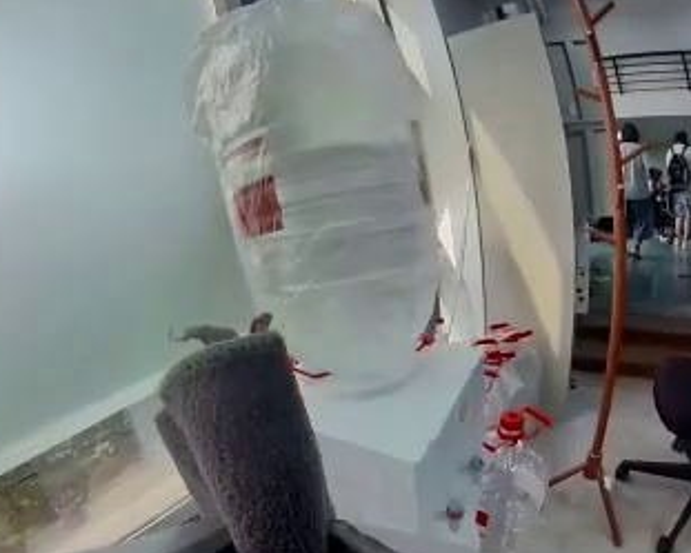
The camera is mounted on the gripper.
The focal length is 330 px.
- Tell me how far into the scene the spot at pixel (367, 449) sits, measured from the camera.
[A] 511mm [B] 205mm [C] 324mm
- C
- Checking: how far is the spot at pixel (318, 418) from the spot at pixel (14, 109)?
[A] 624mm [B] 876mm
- B
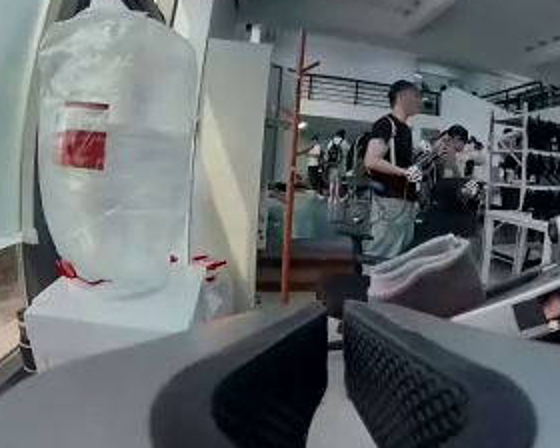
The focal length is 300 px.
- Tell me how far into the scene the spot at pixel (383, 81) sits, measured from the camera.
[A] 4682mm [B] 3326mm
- B
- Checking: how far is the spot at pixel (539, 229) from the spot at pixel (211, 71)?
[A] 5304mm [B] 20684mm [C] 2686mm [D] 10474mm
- C
